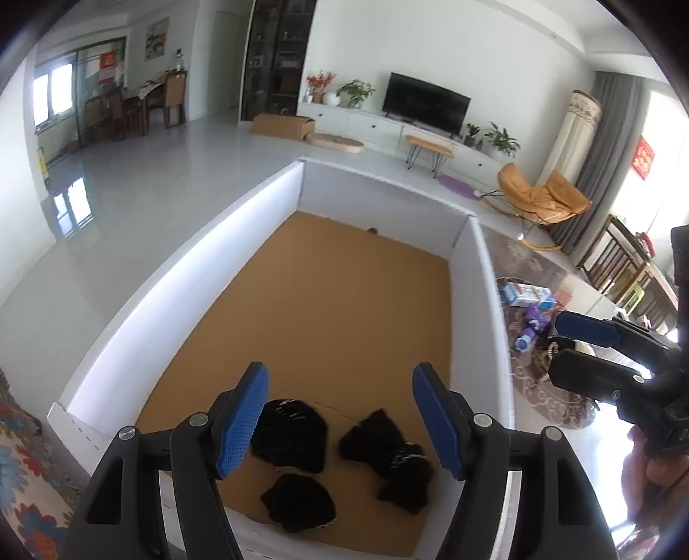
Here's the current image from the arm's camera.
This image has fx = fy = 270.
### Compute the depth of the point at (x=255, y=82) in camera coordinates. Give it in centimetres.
~217.7 centimetres

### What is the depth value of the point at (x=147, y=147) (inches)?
~82.4 inches

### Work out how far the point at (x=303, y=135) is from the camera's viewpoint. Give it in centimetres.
~226.6 centimetres

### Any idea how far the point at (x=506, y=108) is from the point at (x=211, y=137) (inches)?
~125.0 inches

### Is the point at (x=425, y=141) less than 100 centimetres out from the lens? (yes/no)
no

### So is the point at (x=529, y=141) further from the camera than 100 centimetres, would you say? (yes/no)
yes

